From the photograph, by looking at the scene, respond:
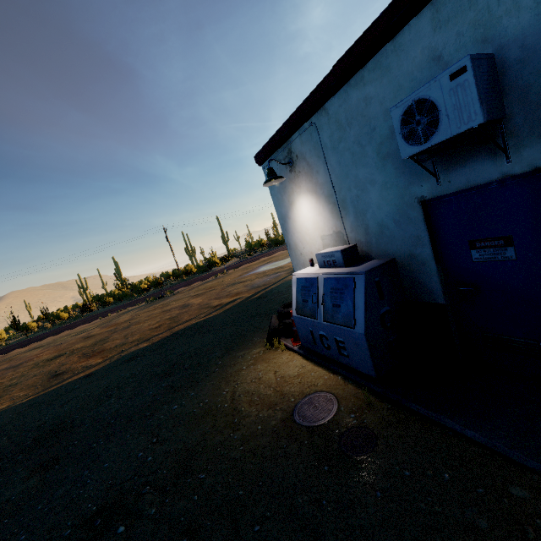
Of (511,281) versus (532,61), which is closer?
(532,61)

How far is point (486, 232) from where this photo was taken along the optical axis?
2879mm

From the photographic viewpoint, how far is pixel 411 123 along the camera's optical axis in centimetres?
280

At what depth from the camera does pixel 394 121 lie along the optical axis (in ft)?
9.33

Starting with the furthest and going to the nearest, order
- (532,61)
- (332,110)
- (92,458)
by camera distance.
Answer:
1. (92,458)
2. (332,110)
3. (532,61)

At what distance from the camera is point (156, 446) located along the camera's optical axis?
171 inches

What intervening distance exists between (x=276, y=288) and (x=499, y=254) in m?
10.6

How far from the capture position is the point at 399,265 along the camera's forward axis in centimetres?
391

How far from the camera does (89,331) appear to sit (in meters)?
19.7

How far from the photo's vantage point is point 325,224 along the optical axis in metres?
5.07

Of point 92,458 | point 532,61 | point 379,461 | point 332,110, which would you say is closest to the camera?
point 532,61

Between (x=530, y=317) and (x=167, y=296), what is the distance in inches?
1008

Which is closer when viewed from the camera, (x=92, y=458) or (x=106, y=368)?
(x=92, y=458)

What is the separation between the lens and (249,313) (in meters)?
10.5

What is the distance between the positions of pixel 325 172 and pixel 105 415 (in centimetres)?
698

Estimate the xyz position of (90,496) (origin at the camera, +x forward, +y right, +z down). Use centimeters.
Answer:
(374, -249, 313)

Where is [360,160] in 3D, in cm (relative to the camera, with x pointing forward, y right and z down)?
(390, 130, -159)

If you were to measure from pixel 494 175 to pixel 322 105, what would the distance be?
2.60m

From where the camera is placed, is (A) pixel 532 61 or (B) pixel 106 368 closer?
(A) pixel 532 61

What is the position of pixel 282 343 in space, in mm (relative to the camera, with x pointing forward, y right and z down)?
(6027, 273, 1629)

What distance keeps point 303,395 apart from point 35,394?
10706mm

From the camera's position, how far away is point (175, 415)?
16.6 ft

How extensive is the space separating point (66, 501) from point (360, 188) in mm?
6243
